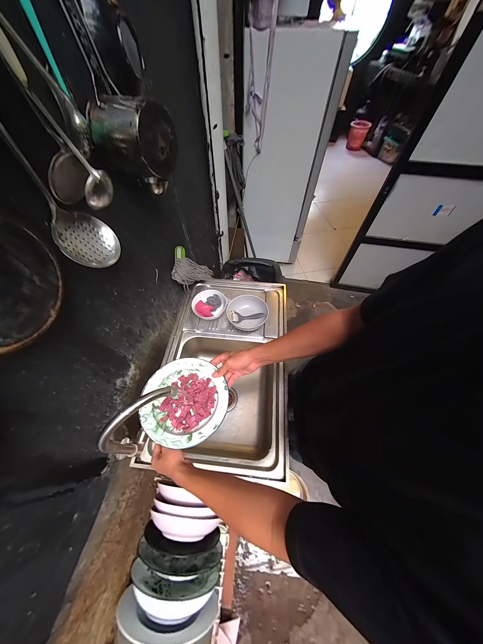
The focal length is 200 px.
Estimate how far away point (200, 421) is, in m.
0.51
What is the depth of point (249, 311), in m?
0.86
